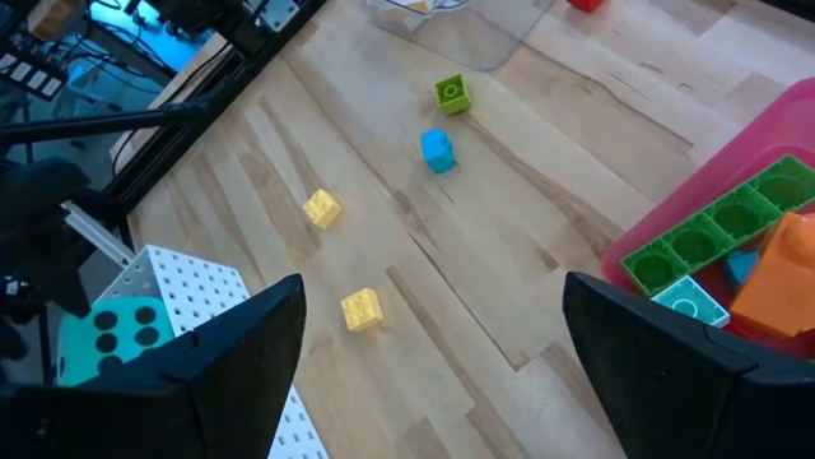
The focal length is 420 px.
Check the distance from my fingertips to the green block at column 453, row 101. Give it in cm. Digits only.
35.5
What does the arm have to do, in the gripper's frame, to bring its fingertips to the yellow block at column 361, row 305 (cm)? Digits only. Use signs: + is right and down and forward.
[-5.5, +15.9, +25.8]
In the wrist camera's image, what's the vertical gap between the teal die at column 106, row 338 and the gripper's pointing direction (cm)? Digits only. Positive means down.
+14.9
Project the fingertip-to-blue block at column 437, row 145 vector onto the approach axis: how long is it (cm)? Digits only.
31.6
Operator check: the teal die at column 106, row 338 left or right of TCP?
left
